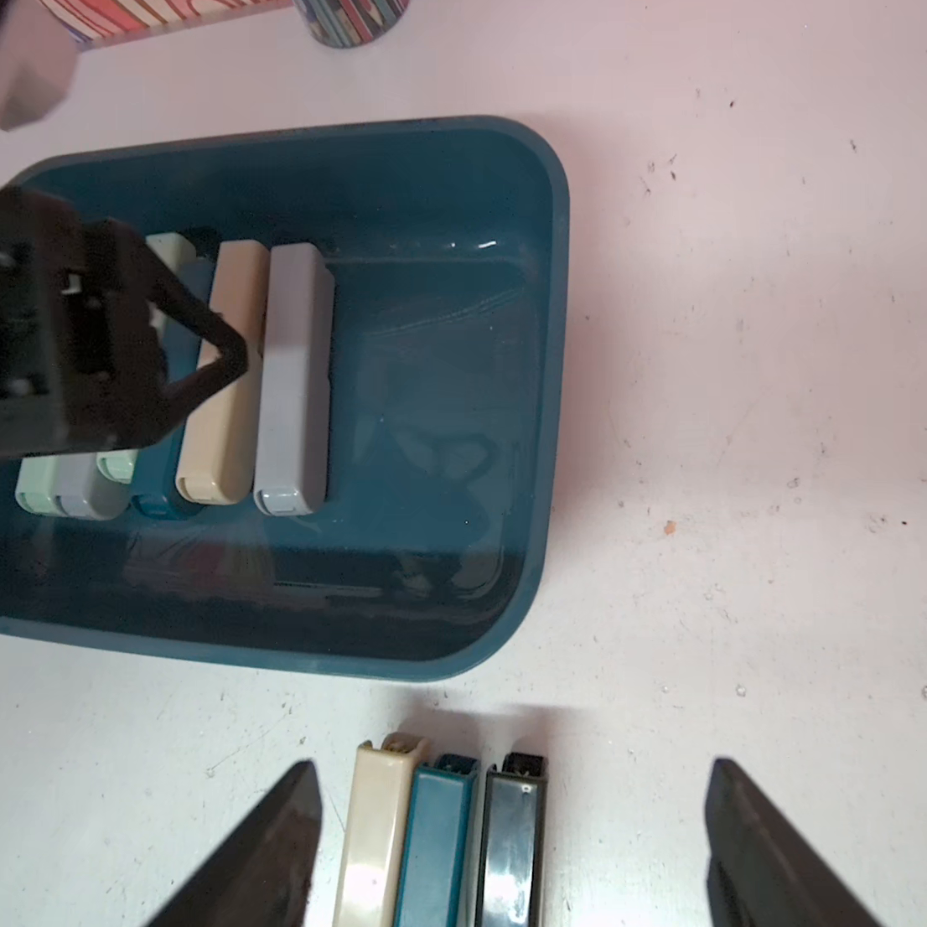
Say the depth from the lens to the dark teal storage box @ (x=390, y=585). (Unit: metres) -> 0.304 meters
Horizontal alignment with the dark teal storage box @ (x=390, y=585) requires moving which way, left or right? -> left
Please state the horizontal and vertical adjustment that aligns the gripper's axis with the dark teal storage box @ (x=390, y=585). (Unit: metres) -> left: 0.073 meters; down: 0.099 meters
